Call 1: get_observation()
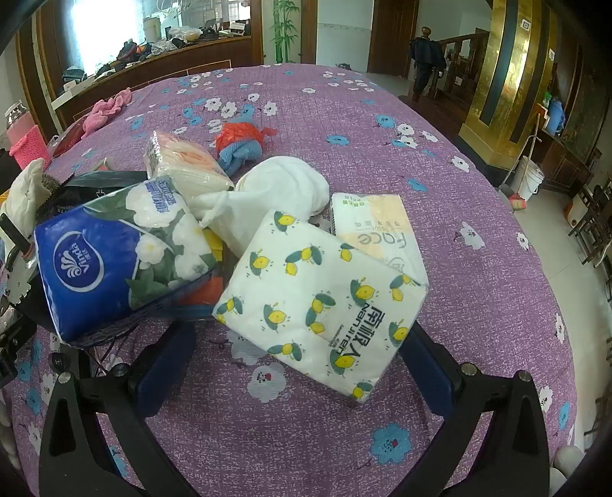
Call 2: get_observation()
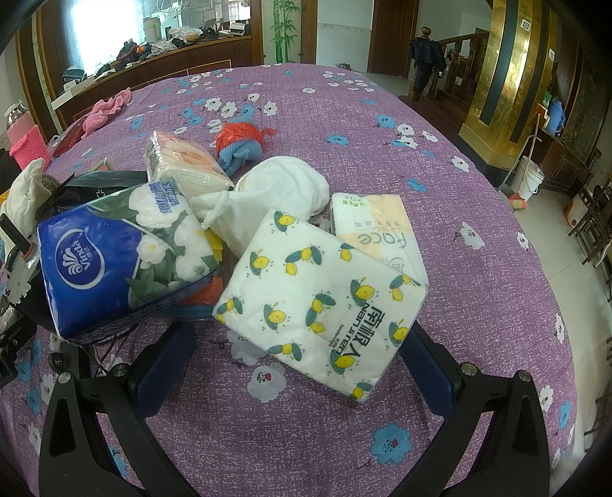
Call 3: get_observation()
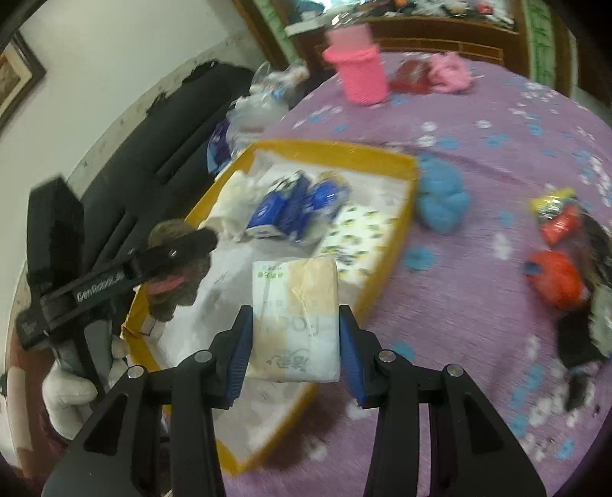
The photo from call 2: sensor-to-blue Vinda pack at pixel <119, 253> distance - 2.6 in
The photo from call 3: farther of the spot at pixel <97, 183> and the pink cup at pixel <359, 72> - The spot at pixel <97, 183>
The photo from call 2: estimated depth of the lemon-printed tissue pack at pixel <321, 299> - 3.3 in
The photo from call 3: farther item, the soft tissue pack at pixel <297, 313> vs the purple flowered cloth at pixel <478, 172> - The purple flowered cloth
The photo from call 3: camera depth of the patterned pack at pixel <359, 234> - 7.4 in
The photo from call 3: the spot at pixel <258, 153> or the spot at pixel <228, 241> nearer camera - The spot at pixel <228, 241>
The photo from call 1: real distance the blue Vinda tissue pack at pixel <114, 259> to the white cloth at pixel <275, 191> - 3.5 in
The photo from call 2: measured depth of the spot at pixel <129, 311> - 2.7 in
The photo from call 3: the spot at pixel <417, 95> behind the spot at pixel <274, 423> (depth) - 5.5 in
